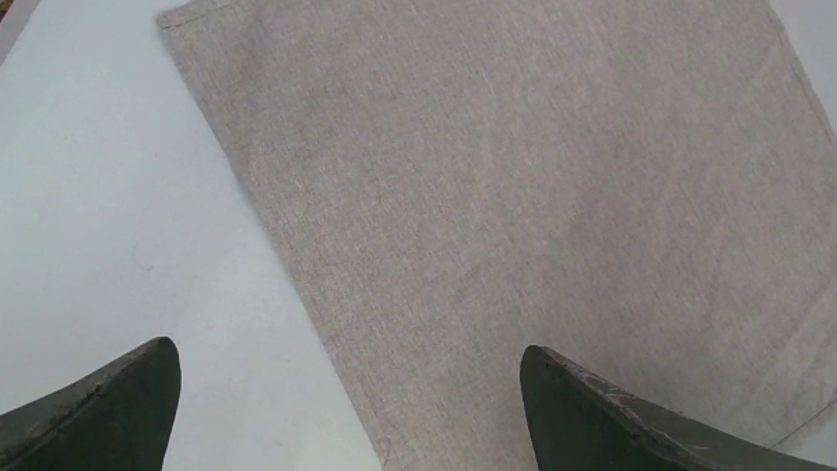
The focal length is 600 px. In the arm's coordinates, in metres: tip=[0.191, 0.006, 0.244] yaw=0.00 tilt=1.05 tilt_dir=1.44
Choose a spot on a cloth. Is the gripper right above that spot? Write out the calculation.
Cloth: pixel (520, 125)
Spot straight below the gripper: (262, 374)
Error right in the image ≈ 0.186 m
Error up in the image ≈ 0.185 m
Image right, in the arm's axes = (cos(yaw), sin(yaw)) = (cos(0.00), sin(0.00)) = (1.000, 0.000)
Image up, in the arm's axes = (-sin(yaw), cos(yaw)) = (0.000, 1.000)
Move = error right × image right + error up × image up = 0.186 × (1.000, 0.000) + 0.185 × (0.000, 1.000) = (0.186, 0.185) m
New position = tip + move = (0.191, 0.006) + (0.186, 0.185) = (0.377, 0.191) m
Distance to move = √(0.186² + 0.185²) = 0.262 m
Lined up (within 0.02 m)? 0.262 ≥ 0.02, so no
